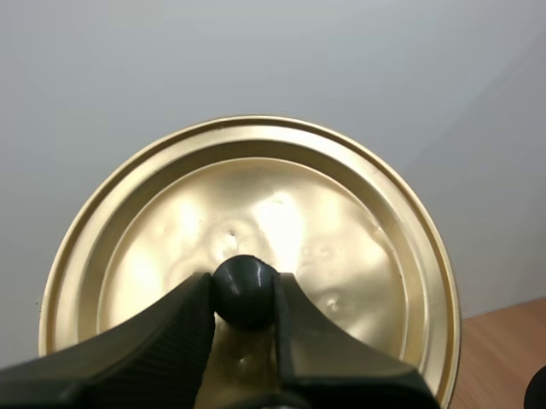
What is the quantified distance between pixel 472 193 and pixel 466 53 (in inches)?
8.58

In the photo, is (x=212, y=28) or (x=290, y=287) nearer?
(x=290, y=287)

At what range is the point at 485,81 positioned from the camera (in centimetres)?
45.7

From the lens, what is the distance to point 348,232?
0.157m

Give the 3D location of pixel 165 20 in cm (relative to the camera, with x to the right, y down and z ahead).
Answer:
(-11.9, -19.2, 34.3)

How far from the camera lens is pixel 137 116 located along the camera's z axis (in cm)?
37.5

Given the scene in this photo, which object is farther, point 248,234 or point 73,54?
point 73,54

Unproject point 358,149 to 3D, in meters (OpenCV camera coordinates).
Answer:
(0.038, -0.026, 0.158)

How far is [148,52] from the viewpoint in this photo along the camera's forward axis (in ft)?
1.153

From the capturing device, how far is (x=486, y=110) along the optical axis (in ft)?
1.558

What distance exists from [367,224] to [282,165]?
5.0cm

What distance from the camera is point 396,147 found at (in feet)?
1.538

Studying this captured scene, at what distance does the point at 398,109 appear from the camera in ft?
1.462

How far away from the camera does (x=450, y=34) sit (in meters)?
0.420

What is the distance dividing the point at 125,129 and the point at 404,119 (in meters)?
0.357

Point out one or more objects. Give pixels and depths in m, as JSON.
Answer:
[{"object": "lid", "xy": [350, 239], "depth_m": 0.156}]

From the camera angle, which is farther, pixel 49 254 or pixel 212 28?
pixel 49 254

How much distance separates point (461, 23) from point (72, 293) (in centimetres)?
50.1
